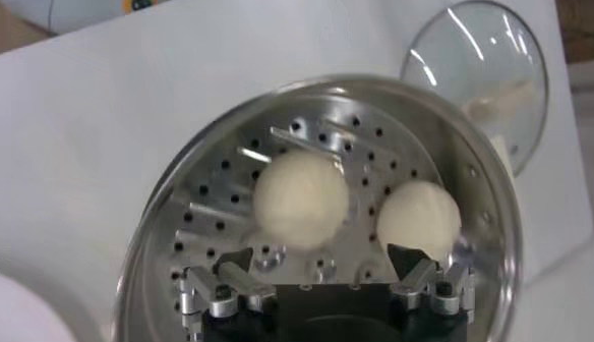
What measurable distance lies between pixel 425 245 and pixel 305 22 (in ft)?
0.99

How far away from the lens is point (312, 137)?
280 mm

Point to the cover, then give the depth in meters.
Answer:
(476, 75), 0.502 meters

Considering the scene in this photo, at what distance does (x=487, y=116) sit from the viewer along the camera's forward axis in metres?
0.48

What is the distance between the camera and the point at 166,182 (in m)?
0.19

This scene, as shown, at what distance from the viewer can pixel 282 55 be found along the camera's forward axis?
41.5 cm

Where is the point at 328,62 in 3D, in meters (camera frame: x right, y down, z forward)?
(0.040, -0.140, 0.434)

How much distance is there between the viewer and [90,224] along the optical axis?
367 mm

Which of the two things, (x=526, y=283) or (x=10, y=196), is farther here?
(x=526, y=283)

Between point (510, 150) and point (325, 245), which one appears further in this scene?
point (510, 150)

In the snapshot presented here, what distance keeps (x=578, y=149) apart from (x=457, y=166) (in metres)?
0.46

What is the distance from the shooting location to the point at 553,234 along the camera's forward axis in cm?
57.9

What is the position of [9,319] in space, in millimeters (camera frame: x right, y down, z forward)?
(-293, 151, 345)

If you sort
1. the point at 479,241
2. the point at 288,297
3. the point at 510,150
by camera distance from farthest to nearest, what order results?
the point at 510,150, the point at 479,241, the point at 288,297

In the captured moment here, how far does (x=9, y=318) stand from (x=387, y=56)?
1.735ft

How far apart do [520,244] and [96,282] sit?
1.391 ft

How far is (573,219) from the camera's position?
1.936 feet

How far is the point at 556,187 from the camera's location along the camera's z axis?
568 millimetres
